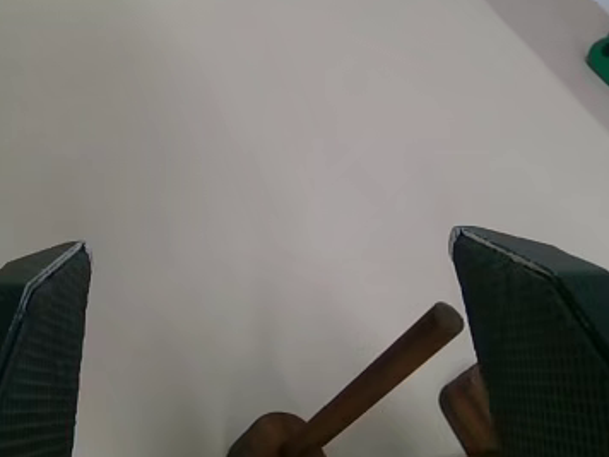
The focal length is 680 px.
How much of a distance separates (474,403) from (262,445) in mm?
96

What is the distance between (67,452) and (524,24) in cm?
57.5

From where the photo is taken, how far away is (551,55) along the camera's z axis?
56.6cm

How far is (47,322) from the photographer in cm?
7.6

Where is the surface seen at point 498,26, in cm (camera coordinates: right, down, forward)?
(15.0, -15.8, 55.2)

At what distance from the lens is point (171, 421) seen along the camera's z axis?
0.20 metres

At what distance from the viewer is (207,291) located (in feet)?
0.78

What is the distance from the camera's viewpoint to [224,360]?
225 millimetres

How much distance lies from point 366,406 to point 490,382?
77mm

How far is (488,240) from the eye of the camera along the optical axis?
9.9cm

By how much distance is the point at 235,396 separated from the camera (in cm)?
22.0

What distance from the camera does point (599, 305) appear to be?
0.251 feet

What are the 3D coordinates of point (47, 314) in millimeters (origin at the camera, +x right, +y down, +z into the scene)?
(-30, 10, 76)

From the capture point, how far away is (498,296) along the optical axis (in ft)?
0.31

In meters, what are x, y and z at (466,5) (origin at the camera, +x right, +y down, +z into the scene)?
(0.124, -0.174, 0.548)
